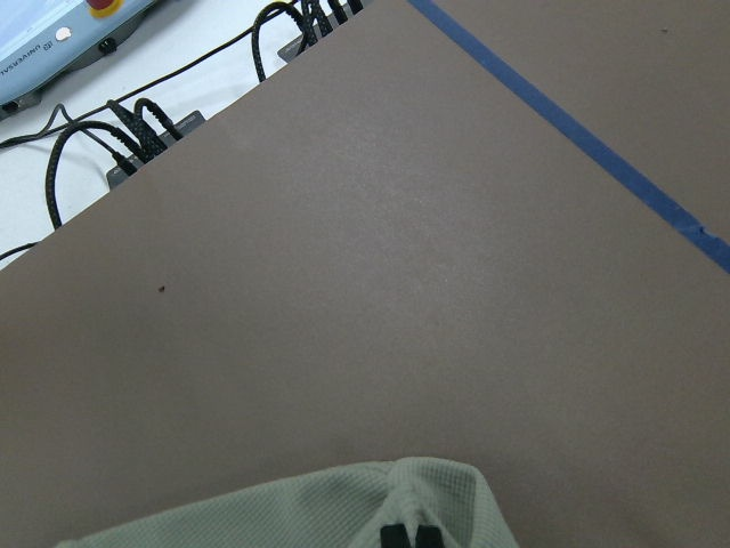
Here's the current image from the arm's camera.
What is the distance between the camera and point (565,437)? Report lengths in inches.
Approximately 8.4 in
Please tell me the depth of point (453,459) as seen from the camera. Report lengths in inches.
Approximately 8.6 in
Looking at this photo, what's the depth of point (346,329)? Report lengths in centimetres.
Approximately 24.9 cm
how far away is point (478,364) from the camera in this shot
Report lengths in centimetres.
Approximately 23.0 cm
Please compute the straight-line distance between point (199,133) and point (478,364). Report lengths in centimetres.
Approximately 21.2 cm
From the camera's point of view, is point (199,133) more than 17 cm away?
Yes
